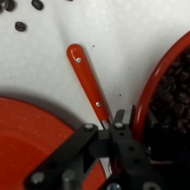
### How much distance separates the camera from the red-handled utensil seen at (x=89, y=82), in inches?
It's 7.8 inches away.

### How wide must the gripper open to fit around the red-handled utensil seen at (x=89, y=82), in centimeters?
Around 1.6 centimeters across.

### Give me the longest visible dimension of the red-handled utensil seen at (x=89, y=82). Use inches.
I'd put the red-handled utensil seen at (x=89, y=82) at 3.4 inches.

